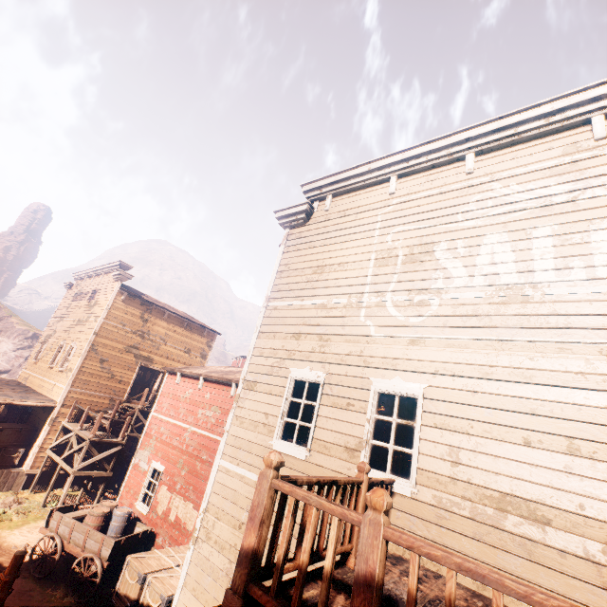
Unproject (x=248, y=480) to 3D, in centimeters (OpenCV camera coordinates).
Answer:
(-114, 371, 636)

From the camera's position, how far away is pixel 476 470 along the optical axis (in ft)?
14.2

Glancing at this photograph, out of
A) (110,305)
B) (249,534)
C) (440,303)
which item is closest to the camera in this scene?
(249,534)

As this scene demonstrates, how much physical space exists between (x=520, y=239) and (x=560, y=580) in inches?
187

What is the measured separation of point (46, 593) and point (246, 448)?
846cm

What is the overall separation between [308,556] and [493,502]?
127 inches

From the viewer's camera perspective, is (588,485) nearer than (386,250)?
Yes

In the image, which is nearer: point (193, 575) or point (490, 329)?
point (490, 329)

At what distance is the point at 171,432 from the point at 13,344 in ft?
175

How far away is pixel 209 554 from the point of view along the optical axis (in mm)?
6160

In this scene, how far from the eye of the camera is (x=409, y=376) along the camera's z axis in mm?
5402

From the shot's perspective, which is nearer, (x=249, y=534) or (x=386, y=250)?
(x=249, y=534)

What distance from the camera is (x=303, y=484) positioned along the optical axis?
295 cm

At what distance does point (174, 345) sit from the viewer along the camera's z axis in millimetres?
21359

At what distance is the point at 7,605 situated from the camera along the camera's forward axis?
8.13m

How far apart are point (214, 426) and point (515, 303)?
10684 millimetres

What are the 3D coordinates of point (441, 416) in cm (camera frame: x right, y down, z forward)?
(221, 181, 485)

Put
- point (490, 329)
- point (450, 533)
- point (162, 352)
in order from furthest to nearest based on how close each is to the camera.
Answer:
1. point (162, 352)
2. point (490, 329)
3. point (450, 533)

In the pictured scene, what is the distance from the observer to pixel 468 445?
4.49m

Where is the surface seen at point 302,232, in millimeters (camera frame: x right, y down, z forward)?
(-42, -2075, 8914)

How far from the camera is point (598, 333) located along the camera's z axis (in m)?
4.19

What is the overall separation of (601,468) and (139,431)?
2150cm

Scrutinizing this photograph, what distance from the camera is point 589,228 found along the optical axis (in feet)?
15.7
